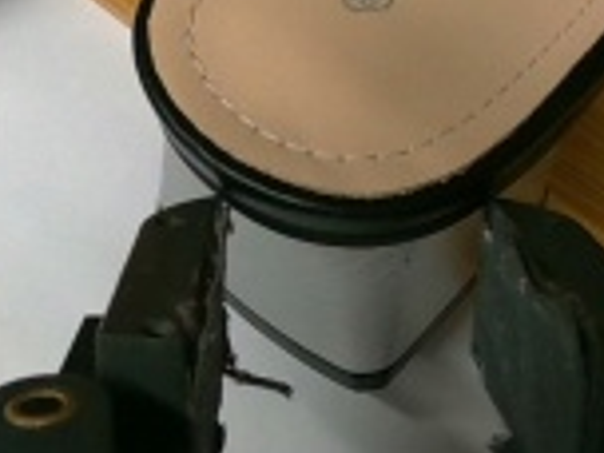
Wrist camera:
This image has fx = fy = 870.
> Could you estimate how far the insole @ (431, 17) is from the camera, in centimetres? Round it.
9 centimetres
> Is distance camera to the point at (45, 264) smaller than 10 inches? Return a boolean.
true
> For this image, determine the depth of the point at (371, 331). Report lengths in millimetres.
109 millimetres
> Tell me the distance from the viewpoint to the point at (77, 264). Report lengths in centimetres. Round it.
16 centimetres
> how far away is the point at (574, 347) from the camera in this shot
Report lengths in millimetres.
76 millimetres
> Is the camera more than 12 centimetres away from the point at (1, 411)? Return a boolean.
false
